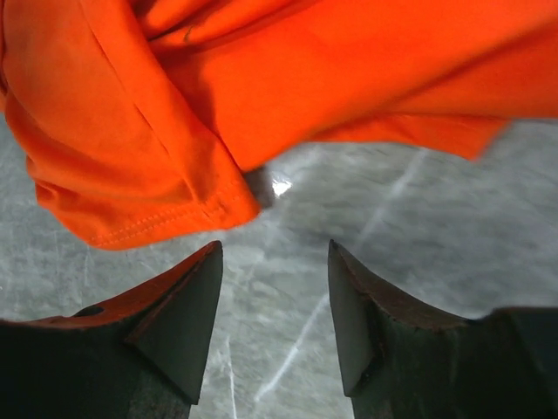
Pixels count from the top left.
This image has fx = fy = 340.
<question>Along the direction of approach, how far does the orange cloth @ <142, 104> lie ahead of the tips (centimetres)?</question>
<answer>about 5 cm</answer>
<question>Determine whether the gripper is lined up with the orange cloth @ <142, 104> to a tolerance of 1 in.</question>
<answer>no</answer>
